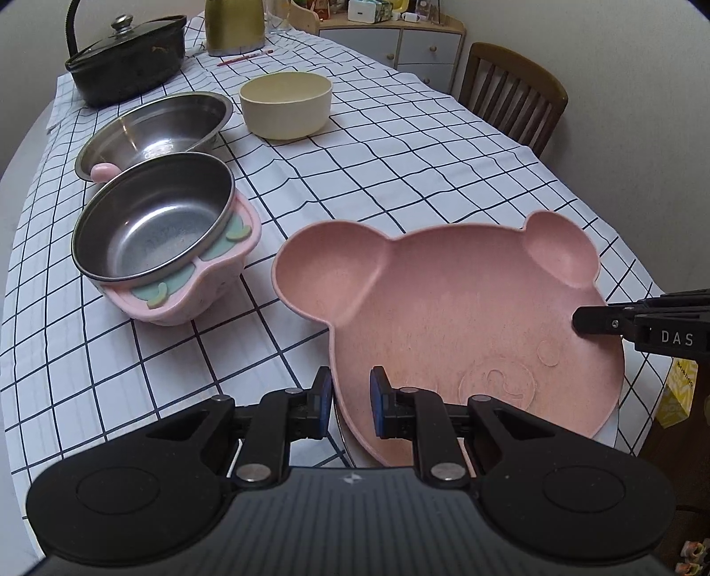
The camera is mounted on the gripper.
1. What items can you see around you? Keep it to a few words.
Dishes, metal bowls, lidded pot, chair, cabinet
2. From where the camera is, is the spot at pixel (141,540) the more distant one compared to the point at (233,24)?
no
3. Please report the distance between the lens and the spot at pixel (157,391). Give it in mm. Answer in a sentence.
The camera sees the spot at pixel (157,391) at a depth of 190 mm.
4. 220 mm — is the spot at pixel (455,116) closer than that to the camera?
no
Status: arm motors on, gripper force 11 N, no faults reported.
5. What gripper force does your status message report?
The reported gripper force is 11 N.
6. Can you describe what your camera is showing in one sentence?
My black gripper is in front of a table with a white and black checked cloth, where kitchenware is laid out, and there is a wooden chair beyond it.
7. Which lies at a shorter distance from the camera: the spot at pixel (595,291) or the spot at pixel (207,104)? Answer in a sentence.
When the spot at pixel (595,291) and the spot at pixel (207,104) are compared by distance to the camera, the closer is the spot at pixel (595,291).
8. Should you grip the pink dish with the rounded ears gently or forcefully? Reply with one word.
Gently
